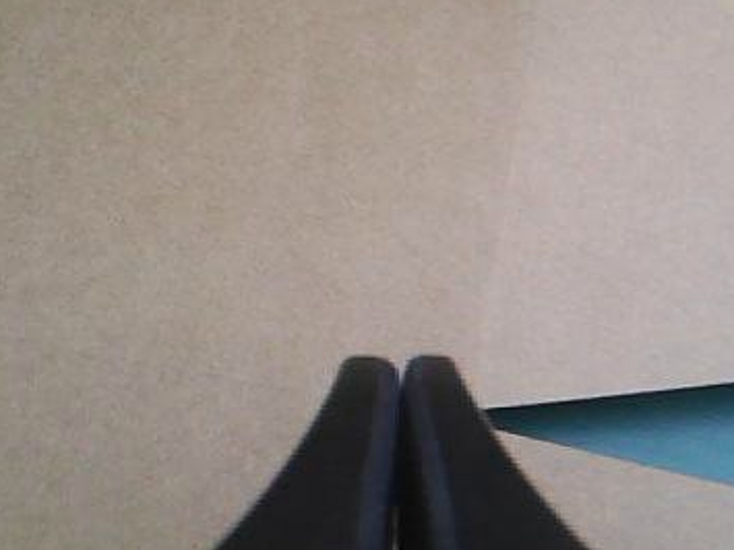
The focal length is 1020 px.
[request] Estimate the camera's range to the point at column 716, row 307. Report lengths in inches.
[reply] 9.3 inches.
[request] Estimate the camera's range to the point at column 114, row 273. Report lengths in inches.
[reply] 9.7 inches.
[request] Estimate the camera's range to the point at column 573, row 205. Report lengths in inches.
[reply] 9.7 inches.
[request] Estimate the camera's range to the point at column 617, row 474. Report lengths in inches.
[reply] 8.8 inches.
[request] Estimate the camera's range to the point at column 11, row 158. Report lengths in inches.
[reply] 10.2 inches.
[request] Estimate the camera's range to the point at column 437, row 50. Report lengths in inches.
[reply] 10.5 inches.
